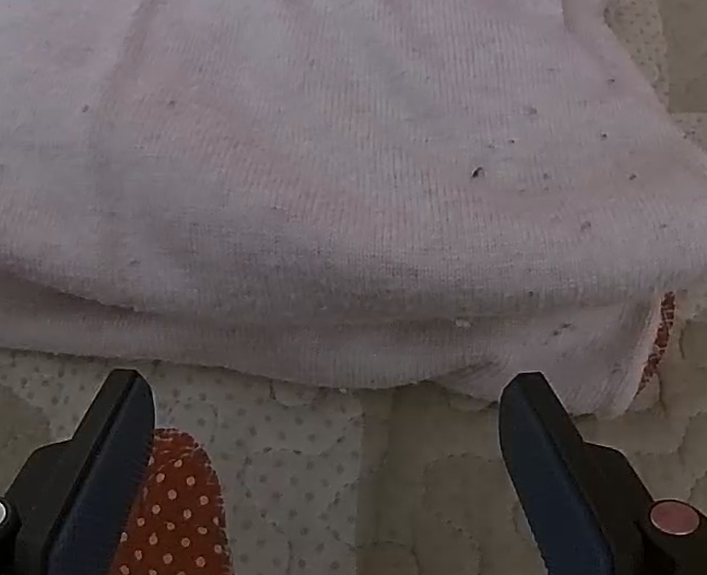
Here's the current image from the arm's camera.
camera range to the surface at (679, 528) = 2.9 inches
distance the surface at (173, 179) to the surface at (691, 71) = 7.7 inches
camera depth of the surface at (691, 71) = 8.7 inches
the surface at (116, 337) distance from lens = 6.2 inches
